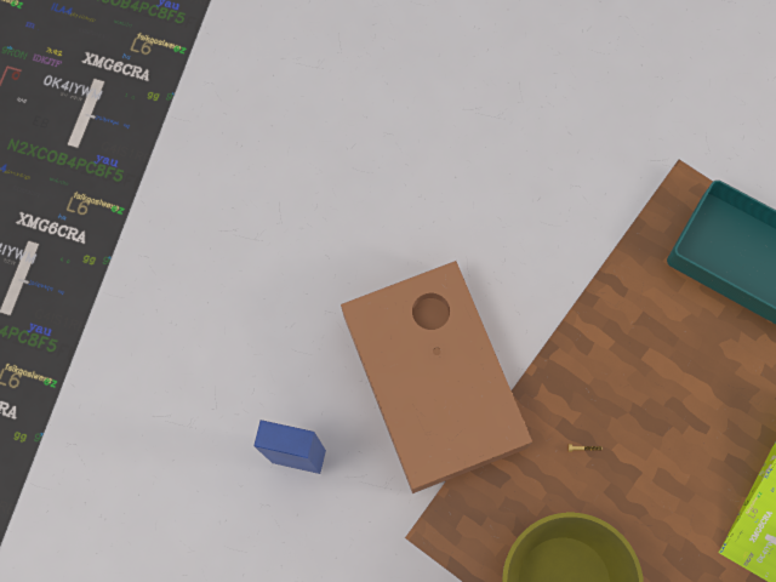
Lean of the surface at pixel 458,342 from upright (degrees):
90 deg
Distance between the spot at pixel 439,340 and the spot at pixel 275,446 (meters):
0.187 m
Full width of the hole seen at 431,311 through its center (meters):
0.034 m
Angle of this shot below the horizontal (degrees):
75 deg
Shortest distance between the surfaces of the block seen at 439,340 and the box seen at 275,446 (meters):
0.059 m
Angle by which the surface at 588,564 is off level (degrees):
0 deg
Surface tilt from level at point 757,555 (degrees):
19 deg
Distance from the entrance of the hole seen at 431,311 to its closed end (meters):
0.019 m
